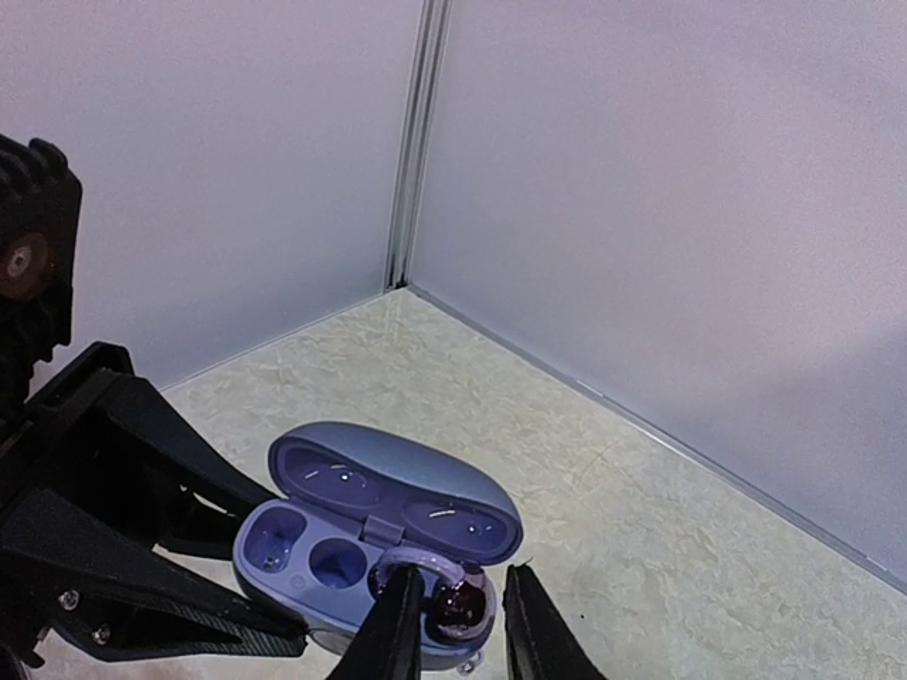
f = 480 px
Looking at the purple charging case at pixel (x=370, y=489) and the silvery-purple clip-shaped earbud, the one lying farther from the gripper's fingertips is the purple charging case.
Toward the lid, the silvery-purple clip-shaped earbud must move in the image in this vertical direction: up.
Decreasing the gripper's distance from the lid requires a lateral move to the left.
